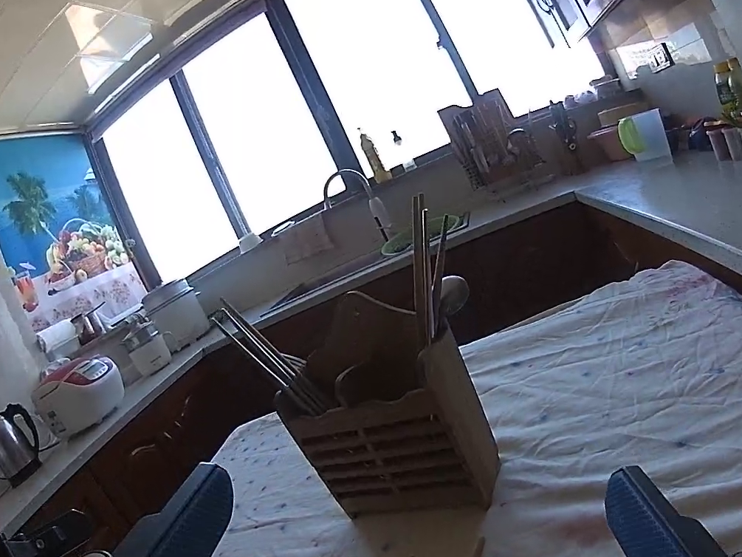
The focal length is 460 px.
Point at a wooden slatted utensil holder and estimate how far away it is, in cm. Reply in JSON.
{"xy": [412, 441], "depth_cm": 33.6}
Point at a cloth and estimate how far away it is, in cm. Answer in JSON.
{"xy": [662, 371], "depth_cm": 38.8}
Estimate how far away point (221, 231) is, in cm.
221.2
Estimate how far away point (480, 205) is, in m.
1.77
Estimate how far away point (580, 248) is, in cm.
130.8
